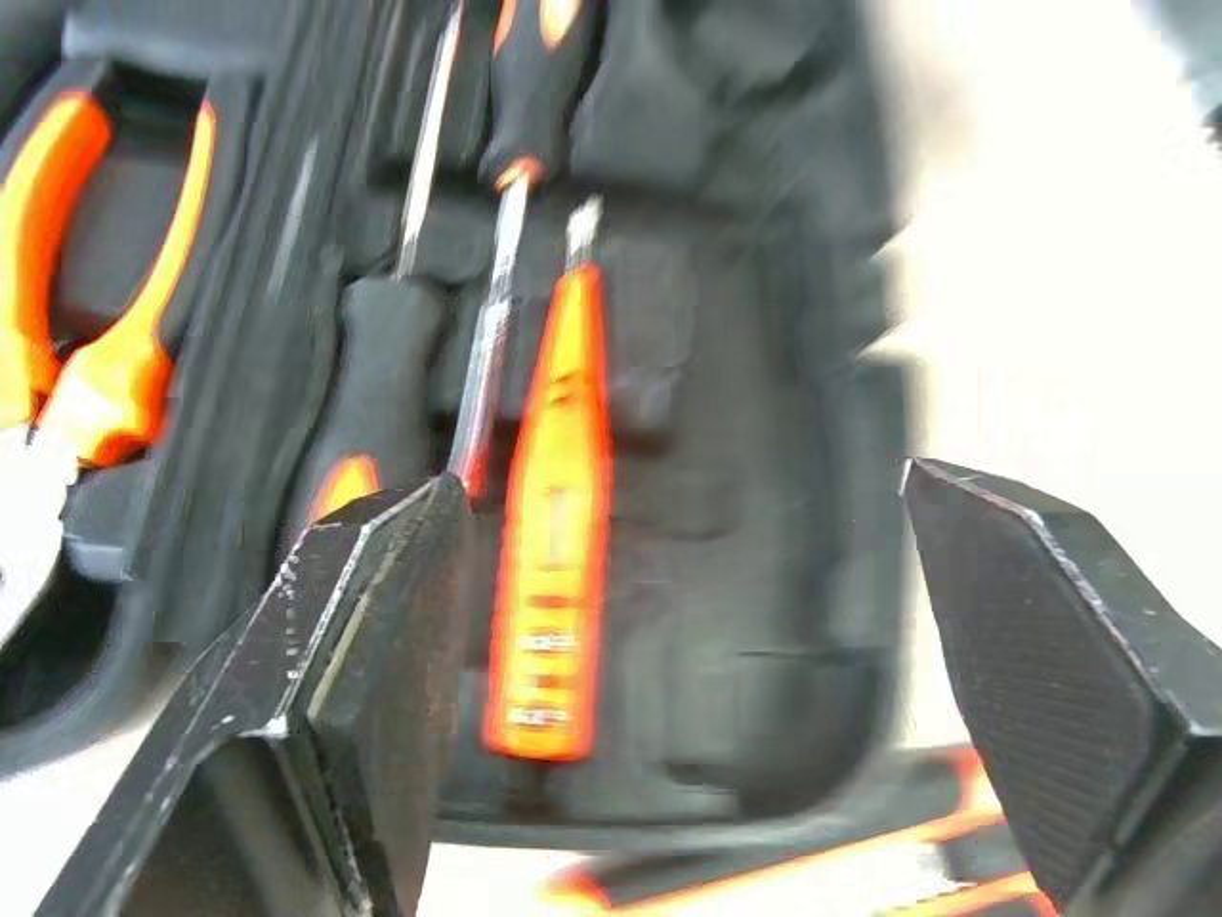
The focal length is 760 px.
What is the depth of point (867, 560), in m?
0.163
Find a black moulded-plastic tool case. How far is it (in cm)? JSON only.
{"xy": [728, 123], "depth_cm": 19.6}
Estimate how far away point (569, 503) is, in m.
0.159
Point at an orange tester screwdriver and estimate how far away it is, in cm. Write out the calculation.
Location: (558, 507)
Endpoints: (536, 759), (582, 207)
Span in the image = sqrt((582 - 536)**2 + (759 - 207)**2) = 554 px
Real span ~ 12.4 cm
Distance from the camera = focal length * real span / span in the image = 760 * 12.4 / 554 = 17.0 cm
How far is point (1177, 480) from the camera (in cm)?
19.7
